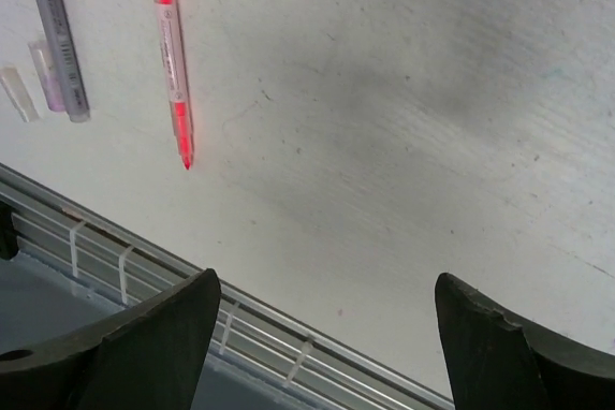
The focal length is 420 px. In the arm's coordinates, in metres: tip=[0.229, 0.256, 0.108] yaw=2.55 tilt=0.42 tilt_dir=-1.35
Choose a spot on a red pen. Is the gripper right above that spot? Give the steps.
Red pen: at (173, 59)
Where the gripper would land: (388, 171)
Offset right in the image ≈ -0.115 m
Offset up in the image ≈ 0.051 m
Image right, in the arm's axes = (cos(yaw), sin(yaw)) = (cos(2.55), sin(2.55)) = (-0.830, 0.558)
Image up, in the arm's axes = (-sin(yaw), cos(yaw)) = (-0.558, -0.830)
Move = offset right × image right + offset up × image up = -0.115 × (-0.830, 0.558) + 0.051 × (-0.558, -0.830) = (0.067, -0.106) m
Target = tip + move = (0.229, 0.256) + (0.067, -0.106) = (0.296, 0.150) m
Length of the move = √(0.067² + (-0.106)²) = 0.125 m
Lined up (within 0.02 m)? 0.125 ≥ 0.02, so no
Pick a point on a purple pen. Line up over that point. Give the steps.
Purple pen: at (59, 47)
Where the gripper would land: (388, 171)
Offset right in the image ≈ -0.186 m
Offset up in the image ≈ 0.053 m
Image right, in the arm's axes = (cos(yaw), sin(yaw)) = (cos(2.55), sin(2.55)) = (-0.830, 0.558)
Image up, in the arm's axes = (-sin(yaw), cos(yaw)) = (-0.558, -0.830)
Move = offset right × image right + offset up × image up = -0.186 × (-0.830, 0.558) + 0.053 × (-0.558, -0.830) = (0.125, -0.148) m
Target = tip + move = (0.229, 0.256) + (0.125, -0.148) = (0.354, 0.108) m
Length of the move = √(0.125² + (-0.148)²) = 0.194 m
Lined up already (within 0.02 m)? 0.194 ≥ 0.02, so no
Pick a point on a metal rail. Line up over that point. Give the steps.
Metal rail: at (269, 342)
Where the gripper would land: (388, 171)
Offset right in the image ≈ -0.093 m
Offset up in the image ≈ -0.177 m
Image right, in the arm's axes = (cos(yaw), sin(yaw)) = (cos(2.55), sin(2.55)) = (-0.830, 0.558)
Image up, in the arm's axes = (-sin(yaw), cos(yaw)) = (-0.558, -0.830)
Move = offset right × image right + offset up × image up = -0.093 × (-0.830, 0.558) + (-0.177) × (-0.558, -0.830) = (0.176, 0.095) m
Target = tip + move = (0.229, 0.256) + (0.176, 0.095) = (0.405, 0.351) m
Length of the move = √(0.176² + 0.095²) = 0.200 m
Lined up already (within 0.02 m)? 0.200 ≥ 0.02, so no
